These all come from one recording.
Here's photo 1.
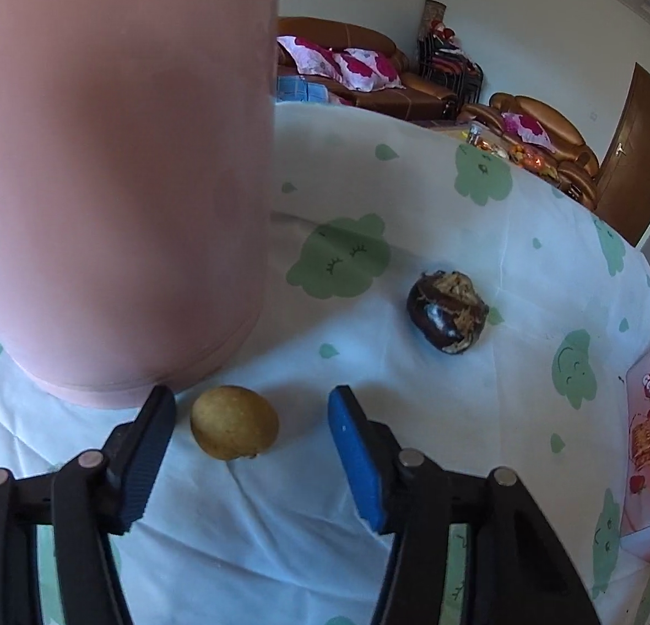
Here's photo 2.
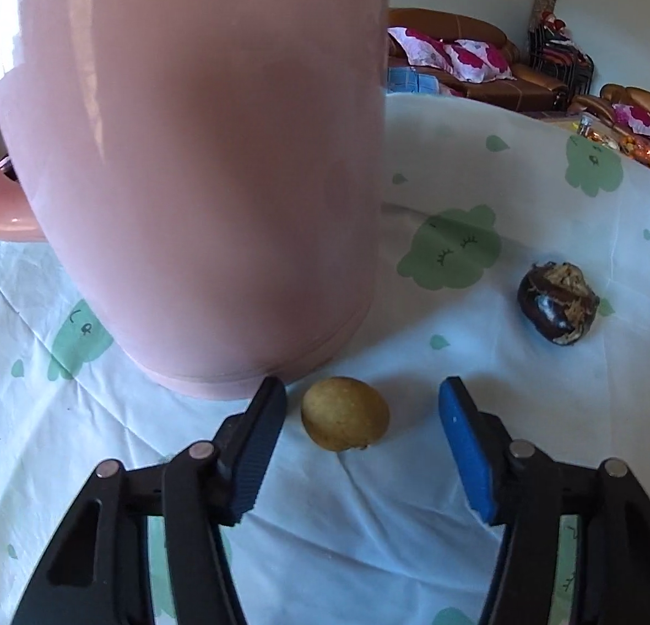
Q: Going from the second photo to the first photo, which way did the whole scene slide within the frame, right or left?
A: left
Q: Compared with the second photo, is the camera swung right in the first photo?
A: yes
